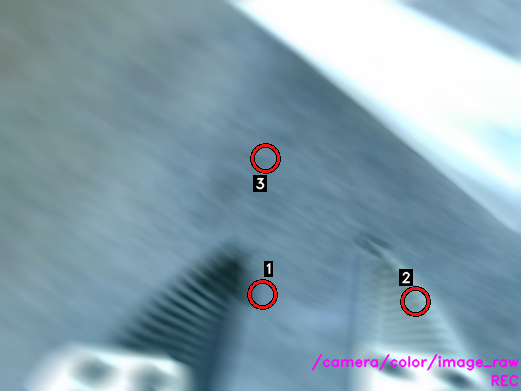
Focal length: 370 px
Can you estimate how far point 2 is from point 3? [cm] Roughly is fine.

16

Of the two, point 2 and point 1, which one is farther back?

point 1

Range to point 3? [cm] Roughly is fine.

24

